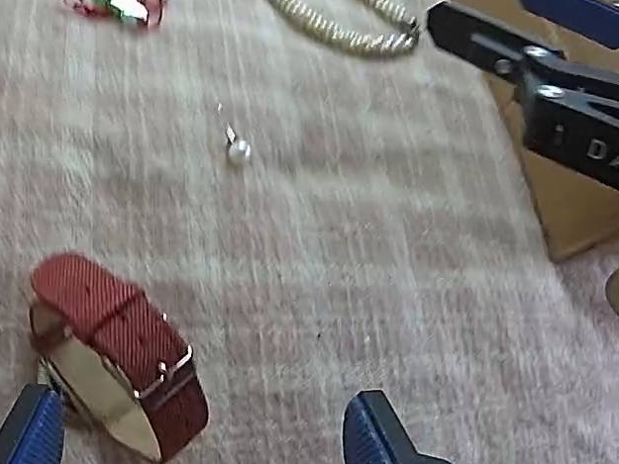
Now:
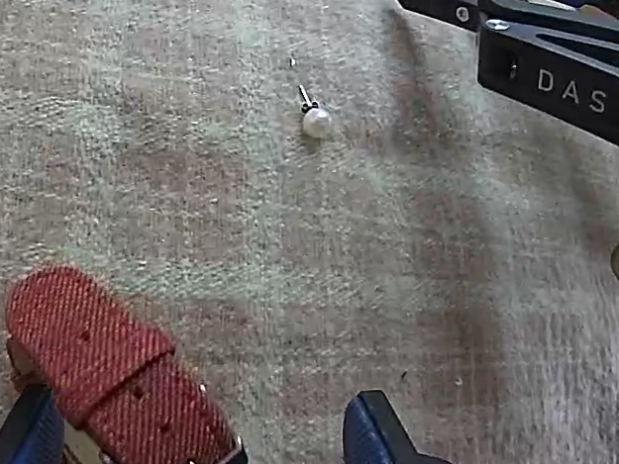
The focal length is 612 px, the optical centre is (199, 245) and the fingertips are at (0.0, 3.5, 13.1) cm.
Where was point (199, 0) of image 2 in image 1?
[146, 65]
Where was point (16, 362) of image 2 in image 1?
[34, 324]
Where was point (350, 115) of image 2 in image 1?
[265, 144]
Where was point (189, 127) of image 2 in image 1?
[144, 160]
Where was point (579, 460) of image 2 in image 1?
[485, 406]
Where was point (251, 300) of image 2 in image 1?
[197, 282]
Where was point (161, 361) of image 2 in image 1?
[135, 304]
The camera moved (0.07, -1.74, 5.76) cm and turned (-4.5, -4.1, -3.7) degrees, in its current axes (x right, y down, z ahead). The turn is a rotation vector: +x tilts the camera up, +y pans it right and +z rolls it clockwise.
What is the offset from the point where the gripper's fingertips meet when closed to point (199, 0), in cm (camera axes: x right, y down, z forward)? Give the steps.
Match in image 1: (146, 65)
Lens distortion: too large to triangulate
Estimated depth ≈ 17.8 cm
Right of the camera ≈ 0.0 cm
Down from the camera ≈ -7.6 cm
From the fingertips = (right, down, depth) − fingertips = (0.0, -7.6, 17.8) − (0.0, 3.5, 13.1) = (0.0, -11.1, 4.7) cm
If I closed now, would that point be between the fingertips? no
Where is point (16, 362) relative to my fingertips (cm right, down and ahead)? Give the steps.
Match in image 1: (34, 324)
Lens distortion: small
Without the rotation = (34, 324) rotated by (4.5, 4.1, 3.7) degrees = (78, 265)
Disparity in y = 265 − 362 = -97 px
Pixels from centre = 265 − 245 = 20 px
Depth = (focal length × move down − pixels from centre × move ahead) / disparity = (612 × (-1.74) − 20 × 5.76) / (-97) = (-1064.88 − 115.2) / (-97) = -1180.08 / (-97) = 12.2 cm
Right of the camera ≈ -3.8 cm
Down from the camera ≈ 2.4 cm
From the fingertips = (right, down, depth) − fingertips = (-3.8, 2.4, 12.2) − (0.0, 3.5, 13.1) = (-3.8, -1.1, -0.9) cm
If I closed now, would that point be between the fingertips? maybe
